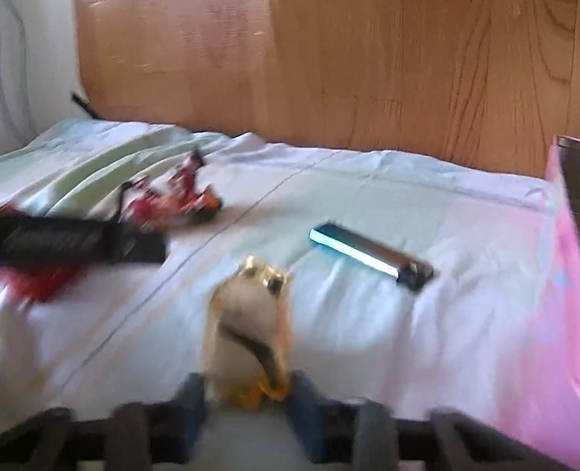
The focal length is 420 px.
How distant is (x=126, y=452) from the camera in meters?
0.065

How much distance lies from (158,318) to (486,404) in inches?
6.32

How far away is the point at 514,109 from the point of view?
36.7 centimetres

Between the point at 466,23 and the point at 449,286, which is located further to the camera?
the point at 466,23

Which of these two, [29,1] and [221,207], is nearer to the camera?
[221,207]

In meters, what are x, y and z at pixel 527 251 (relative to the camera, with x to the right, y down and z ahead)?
(0.167, 0.006, 0.258)

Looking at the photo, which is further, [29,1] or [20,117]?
[20,117]

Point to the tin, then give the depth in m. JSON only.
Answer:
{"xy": [576, 328], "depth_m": 0.096}

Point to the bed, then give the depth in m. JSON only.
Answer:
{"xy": [352, 305], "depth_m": 0.208}

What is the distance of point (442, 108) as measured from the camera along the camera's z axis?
0.403m

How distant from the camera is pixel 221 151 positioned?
0.429 metres

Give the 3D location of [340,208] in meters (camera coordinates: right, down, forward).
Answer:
(0.038, -0.021, 0.312)

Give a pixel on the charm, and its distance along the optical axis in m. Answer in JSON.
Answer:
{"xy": [247, 336], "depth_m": 0.130}

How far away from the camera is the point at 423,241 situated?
268 mm

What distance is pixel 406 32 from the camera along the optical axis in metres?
0.375

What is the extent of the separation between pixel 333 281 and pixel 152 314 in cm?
9.9

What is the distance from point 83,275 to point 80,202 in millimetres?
110

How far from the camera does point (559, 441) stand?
86 millimetres

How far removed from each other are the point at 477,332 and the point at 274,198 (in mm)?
192

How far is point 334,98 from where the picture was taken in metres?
0.446
